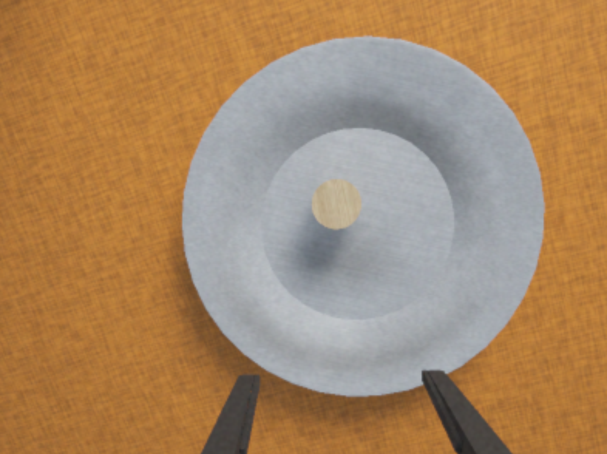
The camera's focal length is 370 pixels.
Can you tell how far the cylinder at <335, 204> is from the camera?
0.207 metres.
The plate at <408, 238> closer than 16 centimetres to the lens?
No.
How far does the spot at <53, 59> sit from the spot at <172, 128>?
0.084 metres.
